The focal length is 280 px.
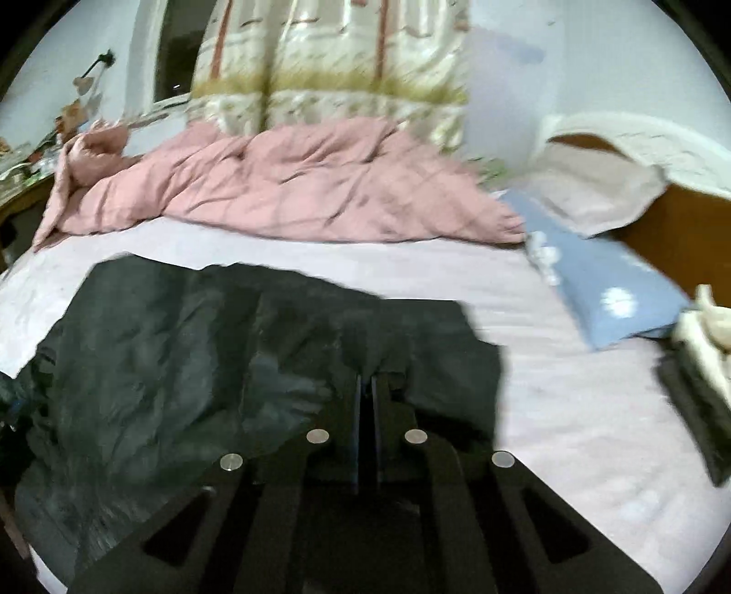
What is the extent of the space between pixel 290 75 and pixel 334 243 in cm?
91.8

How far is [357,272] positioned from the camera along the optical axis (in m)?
0.411

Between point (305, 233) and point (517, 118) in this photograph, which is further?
point (517, 118)

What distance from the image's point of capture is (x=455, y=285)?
1.338 ft

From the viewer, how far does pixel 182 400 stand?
0.635ft

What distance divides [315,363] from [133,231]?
0.614m

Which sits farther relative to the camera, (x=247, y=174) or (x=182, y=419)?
(x=247, y=174)

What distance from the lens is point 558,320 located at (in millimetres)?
362

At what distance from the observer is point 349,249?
0.458 meters

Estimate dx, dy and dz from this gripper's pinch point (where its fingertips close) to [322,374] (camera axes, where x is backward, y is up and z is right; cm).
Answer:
(-9.3, -1.8, -3.6)

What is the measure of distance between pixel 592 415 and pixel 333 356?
29.9 centimetres

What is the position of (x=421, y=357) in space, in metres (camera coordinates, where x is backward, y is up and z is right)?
(-0.208, -0.038, 0.043)

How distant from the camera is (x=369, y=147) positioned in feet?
2.084

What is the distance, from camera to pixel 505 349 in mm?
305

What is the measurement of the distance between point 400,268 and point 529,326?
21.4 centimetres

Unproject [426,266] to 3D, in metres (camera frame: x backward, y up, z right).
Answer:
(-0.443, 0.066, 0.101)

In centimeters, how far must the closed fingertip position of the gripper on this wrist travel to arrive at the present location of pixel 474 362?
11.4

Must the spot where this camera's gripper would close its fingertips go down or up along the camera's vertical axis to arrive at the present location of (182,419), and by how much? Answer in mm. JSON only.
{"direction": "down", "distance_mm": 56}

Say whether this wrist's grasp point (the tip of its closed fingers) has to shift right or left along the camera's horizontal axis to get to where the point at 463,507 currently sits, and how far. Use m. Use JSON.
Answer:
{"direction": "right", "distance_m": 0.022}

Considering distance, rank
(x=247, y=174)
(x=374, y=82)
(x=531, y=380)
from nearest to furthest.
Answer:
1. (x=531, y=380)
2. (x=247, y=174)
3. (x=374, y=82)

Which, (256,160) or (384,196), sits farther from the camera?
(256,160)

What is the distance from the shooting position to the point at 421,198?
49.5 cm

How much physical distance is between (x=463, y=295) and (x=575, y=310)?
0.216 metres

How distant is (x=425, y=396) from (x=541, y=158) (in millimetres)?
1148

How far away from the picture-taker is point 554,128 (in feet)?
2.775

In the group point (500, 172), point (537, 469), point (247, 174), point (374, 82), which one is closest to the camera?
point (537, 469)

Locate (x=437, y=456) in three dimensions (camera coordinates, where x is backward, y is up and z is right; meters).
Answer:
(-0.070, -0.042, 0.021)
